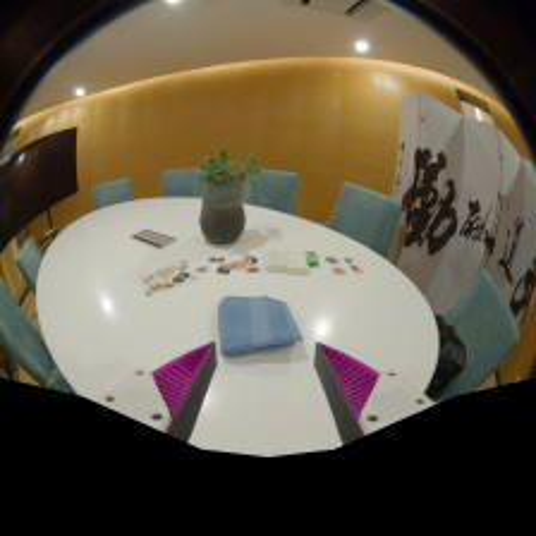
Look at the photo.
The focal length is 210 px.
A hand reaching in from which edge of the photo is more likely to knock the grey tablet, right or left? left
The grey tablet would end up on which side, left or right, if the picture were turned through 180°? right
